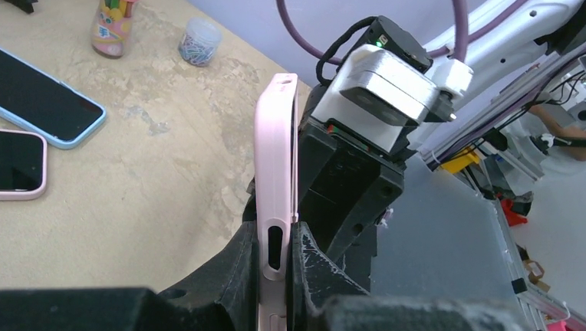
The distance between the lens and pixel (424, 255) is 590 millimeters.
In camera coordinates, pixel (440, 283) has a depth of 570 millimeters.
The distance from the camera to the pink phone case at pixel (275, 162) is 103 millimeters.
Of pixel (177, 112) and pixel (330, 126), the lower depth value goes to pixel (330, 126).
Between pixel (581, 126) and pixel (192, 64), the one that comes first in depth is pixel (192, 64).
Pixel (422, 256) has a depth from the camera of 584 millimeters.
